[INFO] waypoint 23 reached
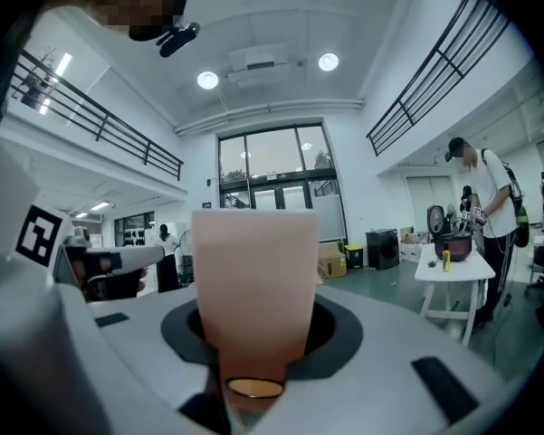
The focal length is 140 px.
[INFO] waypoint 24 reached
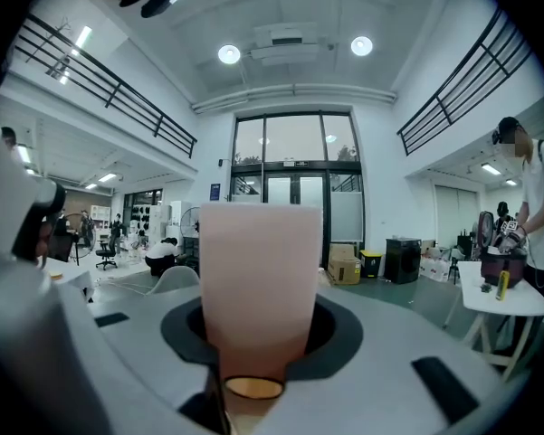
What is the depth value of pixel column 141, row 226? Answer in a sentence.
As far as I can tell, pixel column 141, row 226 is 4.00 m from the camera.
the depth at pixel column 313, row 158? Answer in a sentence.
The z-distance from the camera to pixel column 313, row 158 is 3.12 m.
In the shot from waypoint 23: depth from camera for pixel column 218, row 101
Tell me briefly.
The depth at pixel column 218, row 101 is 3.36 m.
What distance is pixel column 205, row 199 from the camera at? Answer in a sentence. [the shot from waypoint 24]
The estimated depth of pixel column 205, row 199 from the camera is 3.18 m.
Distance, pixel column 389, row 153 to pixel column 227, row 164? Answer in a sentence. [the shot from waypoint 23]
The vector from pixel column 389, row 153 to pixel column 227, row 164 has a length of 4.29 m.
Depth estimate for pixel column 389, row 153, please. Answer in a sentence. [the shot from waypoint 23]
The camera's distance to pixel column 389, row 153 comes out to 2.46 m.
